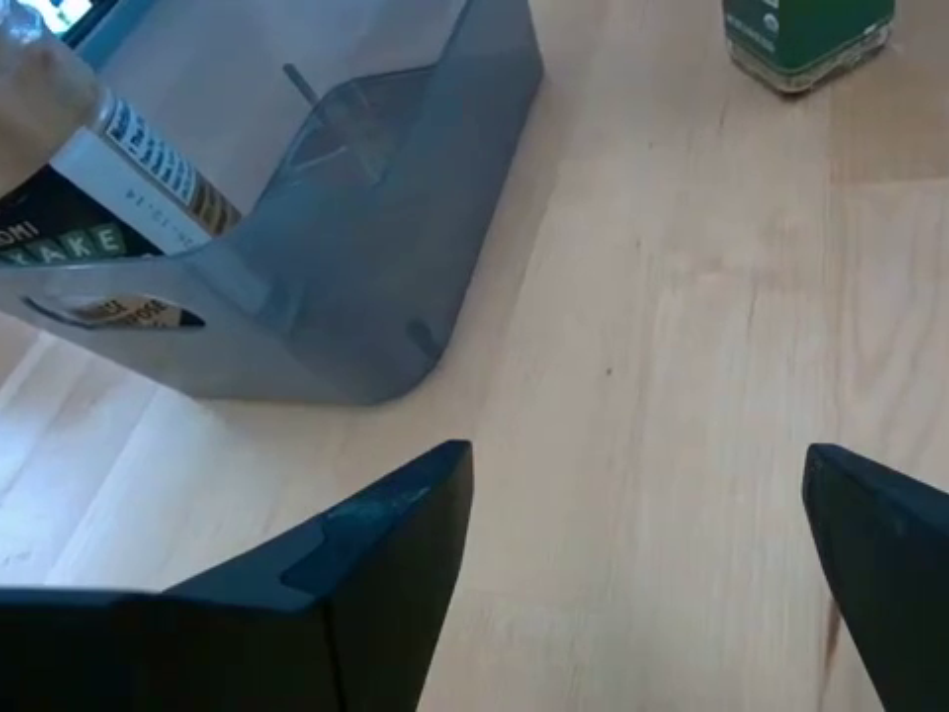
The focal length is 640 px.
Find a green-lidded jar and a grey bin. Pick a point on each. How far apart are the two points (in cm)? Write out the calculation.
Green-lidded jar: at (801, 40), depth ≈ 20.9 cm
Grey bin: at (323, 293), depth ≈ 16.3 cm
Offset in the image plane ≈ 16.5 cm
Depth offset = 20.9 − 16.3 = 4.6 cm
Straight-line distance = √(offset in the image plane² + depth offset²) = √(16.5² + 4.6²) = 17.1 cm
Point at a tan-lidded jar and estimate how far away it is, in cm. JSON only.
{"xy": [58, 184], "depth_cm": 15.7}
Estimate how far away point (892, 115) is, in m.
0.206
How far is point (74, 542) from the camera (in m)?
0.212
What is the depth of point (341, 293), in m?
0.167
